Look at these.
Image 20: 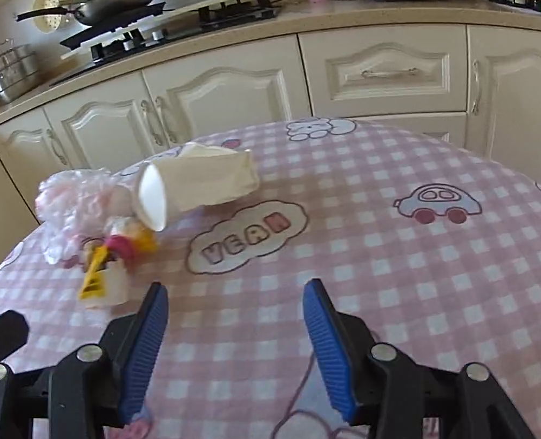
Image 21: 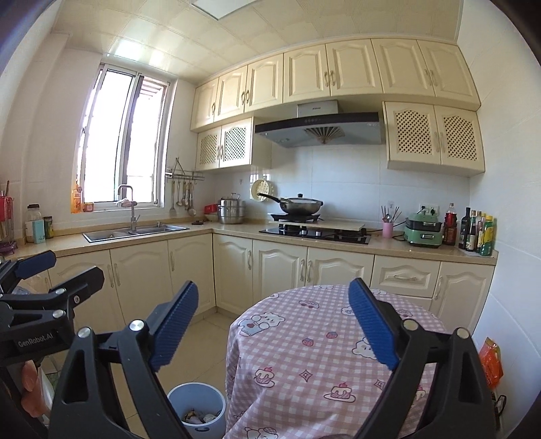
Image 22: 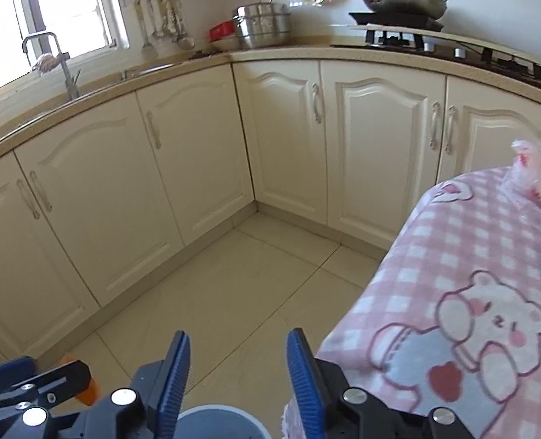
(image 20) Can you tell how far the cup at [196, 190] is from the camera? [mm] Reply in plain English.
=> Around 228 mm.
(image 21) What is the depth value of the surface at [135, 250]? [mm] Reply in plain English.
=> Maybe 1070 mm.
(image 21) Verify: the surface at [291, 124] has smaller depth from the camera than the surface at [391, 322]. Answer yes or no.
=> No
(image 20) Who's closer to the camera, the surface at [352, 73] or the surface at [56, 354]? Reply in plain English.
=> The surface at [56, 354], by the look of it.
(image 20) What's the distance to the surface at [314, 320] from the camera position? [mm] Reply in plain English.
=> The surface at [314, 320] sits about 110 mm away.
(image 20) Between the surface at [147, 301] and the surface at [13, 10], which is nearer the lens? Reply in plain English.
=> The surface at [147, 301] is closer to the camera.
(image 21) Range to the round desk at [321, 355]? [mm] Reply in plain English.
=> Maybe 376 mm.
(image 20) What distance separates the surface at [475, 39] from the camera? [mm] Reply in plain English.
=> Around 583 mm.
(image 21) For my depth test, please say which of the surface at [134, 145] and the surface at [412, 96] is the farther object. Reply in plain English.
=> The surface at [134, 145] is the farther one.
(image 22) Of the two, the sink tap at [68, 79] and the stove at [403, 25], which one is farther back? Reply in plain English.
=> The sink tap is further away.
